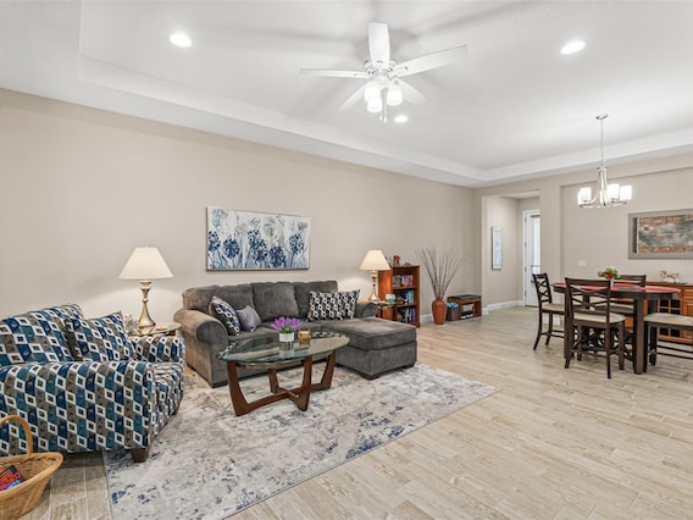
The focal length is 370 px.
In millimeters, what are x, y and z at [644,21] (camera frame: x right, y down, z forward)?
(2118, -1697, 2715)

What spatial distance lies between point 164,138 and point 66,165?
3.25ft

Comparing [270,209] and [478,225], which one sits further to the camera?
[478,225]

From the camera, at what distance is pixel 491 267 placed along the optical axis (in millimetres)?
8563

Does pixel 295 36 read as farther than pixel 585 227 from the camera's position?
No

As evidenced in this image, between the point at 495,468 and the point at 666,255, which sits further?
the point at 666,255

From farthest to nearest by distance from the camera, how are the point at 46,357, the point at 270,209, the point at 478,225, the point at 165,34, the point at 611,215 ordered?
the point at 478,225, the point at 611,215, the point at 270,209, the point at 165,34, the point at 46,357

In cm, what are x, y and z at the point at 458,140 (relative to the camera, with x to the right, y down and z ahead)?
(163, -175, 551)

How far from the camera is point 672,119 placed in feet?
15.3

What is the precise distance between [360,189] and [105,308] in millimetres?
3908

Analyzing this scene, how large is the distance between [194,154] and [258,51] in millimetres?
1708

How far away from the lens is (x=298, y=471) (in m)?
2.16

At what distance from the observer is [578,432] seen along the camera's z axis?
2.69 metres

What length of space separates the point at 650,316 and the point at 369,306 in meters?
3.13

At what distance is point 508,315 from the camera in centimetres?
790

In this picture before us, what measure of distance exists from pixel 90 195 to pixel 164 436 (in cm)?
251

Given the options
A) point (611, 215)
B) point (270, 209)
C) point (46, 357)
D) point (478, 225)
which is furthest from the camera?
point (478, 225)

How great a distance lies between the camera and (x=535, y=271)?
9400mm

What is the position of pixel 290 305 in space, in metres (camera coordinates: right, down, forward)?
(-0.71, 0.58, 4.67)

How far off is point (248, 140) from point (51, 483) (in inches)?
154

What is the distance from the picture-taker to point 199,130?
4330 mm

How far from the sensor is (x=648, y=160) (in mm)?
5789

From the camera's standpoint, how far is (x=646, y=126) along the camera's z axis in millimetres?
4933
